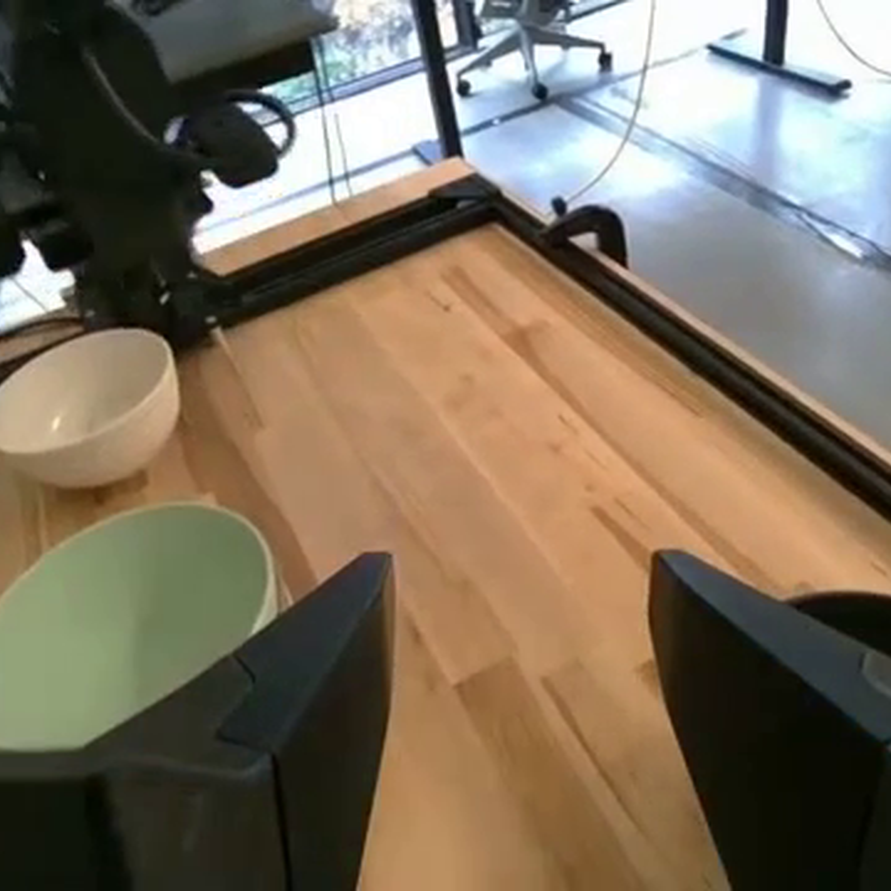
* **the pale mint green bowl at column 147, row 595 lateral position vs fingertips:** 19.5 cm to the left
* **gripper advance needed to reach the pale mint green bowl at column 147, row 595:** 32.3 cm
